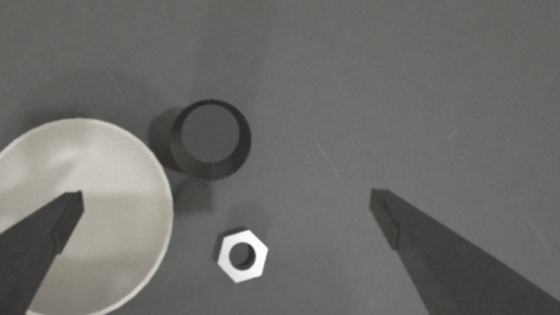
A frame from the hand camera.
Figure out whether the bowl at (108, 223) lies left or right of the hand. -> left
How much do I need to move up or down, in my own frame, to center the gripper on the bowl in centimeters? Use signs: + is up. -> -12.2
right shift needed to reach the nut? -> Yes.
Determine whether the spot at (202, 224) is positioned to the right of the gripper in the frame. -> No.
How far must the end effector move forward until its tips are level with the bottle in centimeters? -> 9.4
